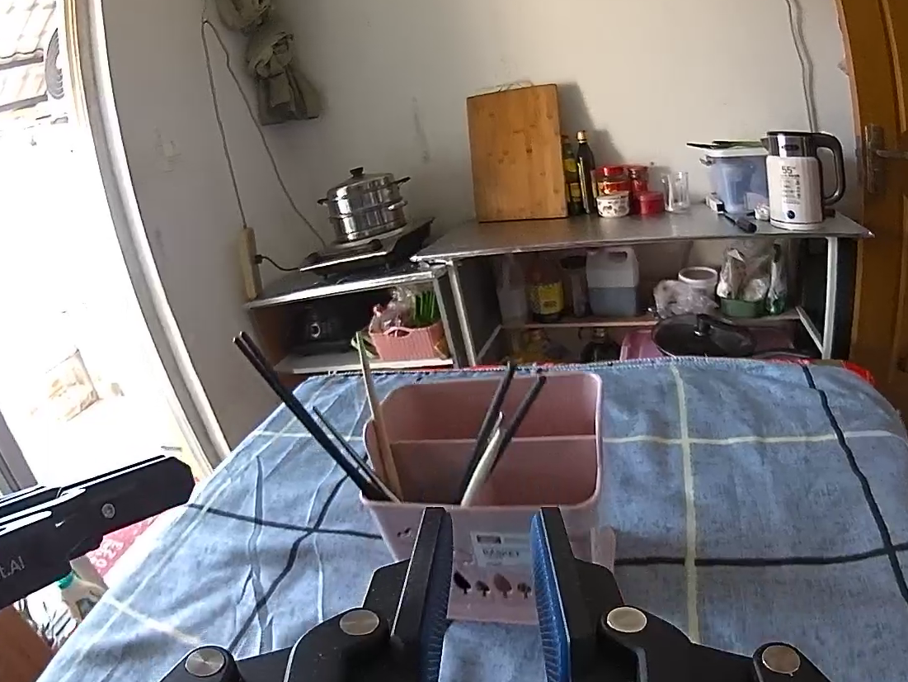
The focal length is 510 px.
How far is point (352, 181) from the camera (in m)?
1.43
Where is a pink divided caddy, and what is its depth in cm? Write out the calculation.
Position in the image: (552, 459)
Edge pixels: (369, 511), (600, 492)
Span in the image = √((600 − 369)² + (511 − 492)²) = 232 px
Physical span ≈ 14.3 cm
Depth = focal length × physical span ÷ span in the image = 510 × 14.3 ÷ 232 = 31.4 cm
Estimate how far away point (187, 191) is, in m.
1.27
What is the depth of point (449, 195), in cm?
166.9
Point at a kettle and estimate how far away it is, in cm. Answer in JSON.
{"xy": [800, 201], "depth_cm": 96.0}
